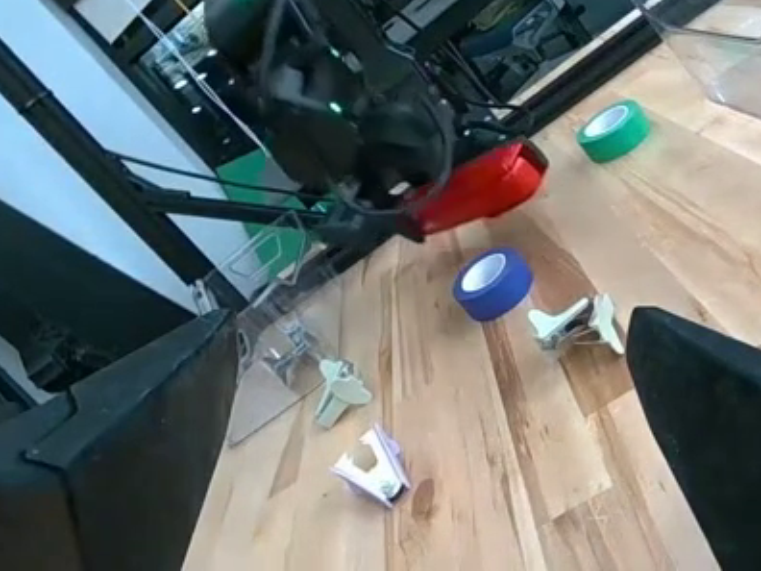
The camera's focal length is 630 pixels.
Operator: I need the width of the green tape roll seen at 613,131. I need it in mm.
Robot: roughly 59 millimetres
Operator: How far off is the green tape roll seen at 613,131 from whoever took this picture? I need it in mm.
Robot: roughly 550 millimetres
